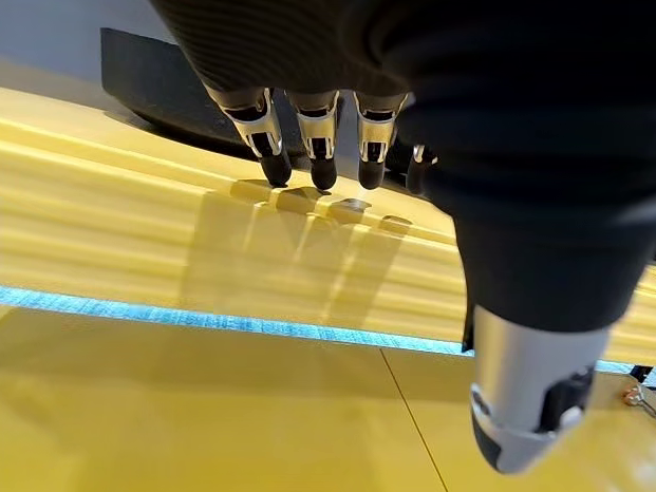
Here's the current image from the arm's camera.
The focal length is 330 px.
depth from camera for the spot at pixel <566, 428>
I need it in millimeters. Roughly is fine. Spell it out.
Sixty-four millimetres
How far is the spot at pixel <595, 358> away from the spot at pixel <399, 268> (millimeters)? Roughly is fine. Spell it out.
Ninety-four millimetres
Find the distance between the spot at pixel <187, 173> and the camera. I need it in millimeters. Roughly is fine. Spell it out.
One hundred forty-two millimetres
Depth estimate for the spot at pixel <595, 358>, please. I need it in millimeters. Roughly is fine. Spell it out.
Sixty millimetres
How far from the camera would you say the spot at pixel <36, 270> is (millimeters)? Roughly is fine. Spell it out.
One hundred twenty-four millimetres
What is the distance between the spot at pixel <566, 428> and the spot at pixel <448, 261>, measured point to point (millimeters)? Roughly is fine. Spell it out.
Ninety-five millimetres
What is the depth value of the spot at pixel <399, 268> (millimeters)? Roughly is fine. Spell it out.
One hundred fifty-two millimetres
